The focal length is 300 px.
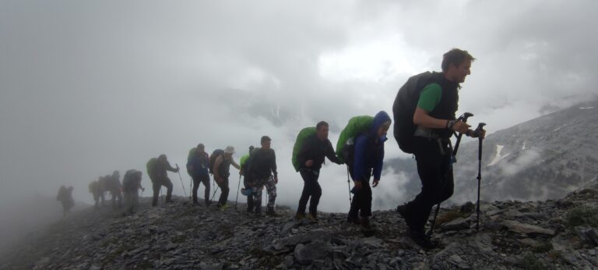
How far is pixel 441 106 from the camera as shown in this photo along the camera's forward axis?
5.23m

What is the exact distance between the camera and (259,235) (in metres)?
8.21

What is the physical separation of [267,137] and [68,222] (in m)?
22.9

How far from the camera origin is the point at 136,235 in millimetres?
10992

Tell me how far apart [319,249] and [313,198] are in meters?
3.27

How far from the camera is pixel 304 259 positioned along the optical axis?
577 centimetres

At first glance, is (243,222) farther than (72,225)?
No

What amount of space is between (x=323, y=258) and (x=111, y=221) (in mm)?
16711

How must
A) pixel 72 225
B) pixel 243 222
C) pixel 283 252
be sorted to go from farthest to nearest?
pixel 72 225
pixel 243 222
pixel 283 252

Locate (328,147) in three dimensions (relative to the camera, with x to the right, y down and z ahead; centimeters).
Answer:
(91, 37, 945)

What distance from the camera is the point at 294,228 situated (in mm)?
8297

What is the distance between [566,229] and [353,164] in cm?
405

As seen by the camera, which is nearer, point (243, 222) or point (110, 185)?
point (243, 222)

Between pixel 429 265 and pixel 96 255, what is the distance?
10040 mm

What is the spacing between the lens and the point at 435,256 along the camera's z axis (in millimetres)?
5207

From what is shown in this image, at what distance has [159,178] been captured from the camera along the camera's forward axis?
18.1m

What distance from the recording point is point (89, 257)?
9750mm

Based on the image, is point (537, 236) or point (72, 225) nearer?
point (537, 236)

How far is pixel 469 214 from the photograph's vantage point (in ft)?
24.6

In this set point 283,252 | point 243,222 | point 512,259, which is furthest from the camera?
point 243,222

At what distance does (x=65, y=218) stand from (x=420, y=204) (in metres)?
36.4

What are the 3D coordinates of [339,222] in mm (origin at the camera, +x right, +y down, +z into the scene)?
(1176, 2546, 8914)

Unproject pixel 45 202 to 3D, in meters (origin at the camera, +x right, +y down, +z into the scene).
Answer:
(-55.18, 14.66, 66.19)
